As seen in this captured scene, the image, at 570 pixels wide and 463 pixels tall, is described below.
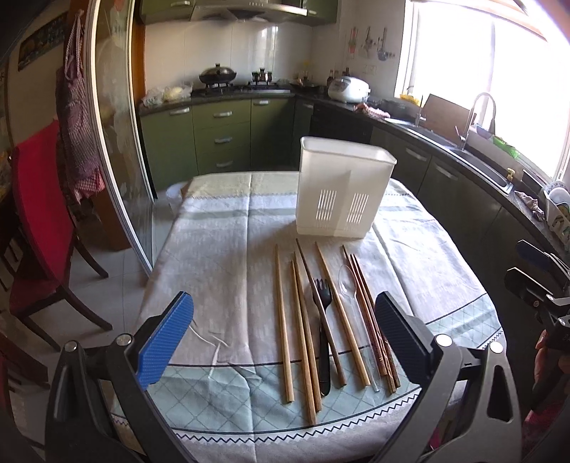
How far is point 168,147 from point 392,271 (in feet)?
5.473

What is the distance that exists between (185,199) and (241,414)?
0.413m

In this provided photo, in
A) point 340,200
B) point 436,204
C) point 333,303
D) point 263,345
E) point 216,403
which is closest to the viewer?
point 216,403

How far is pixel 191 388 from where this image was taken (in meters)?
0.180

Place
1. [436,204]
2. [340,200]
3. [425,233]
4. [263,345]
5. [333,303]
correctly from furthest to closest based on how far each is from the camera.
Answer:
[436,204] → [425,233] → [340,200] → [333,303] → [263,345]

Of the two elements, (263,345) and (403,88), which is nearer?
(263,345)

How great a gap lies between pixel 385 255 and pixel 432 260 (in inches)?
4.31

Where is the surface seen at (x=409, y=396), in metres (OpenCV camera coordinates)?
(0.152, 0.197, 0.177)

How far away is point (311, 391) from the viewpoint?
18.9 centimetres

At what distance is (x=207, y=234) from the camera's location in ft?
1.204

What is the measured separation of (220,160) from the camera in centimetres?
169.4

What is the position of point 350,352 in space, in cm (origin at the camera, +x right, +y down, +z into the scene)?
(8.1, 14.3, 22.9)

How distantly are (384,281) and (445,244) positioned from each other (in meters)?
0.218

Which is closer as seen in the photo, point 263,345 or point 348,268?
point 263,345

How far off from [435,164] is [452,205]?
0.656 ft

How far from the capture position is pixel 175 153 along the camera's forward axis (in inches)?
58.00

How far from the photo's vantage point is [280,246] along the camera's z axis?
0.357m

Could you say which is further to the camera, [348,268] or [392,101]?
[392,101]

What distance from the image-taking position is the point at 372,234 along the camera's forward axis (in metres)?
0.392

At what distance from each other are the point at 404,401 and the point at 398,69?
6.258ft

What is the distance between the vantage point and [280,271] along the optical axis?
1.040ft

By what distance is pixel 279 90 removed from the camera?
1.537 meters

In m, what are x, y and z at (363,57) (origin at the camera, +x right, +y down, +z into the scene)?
(0.700, -1.536, 1.350)
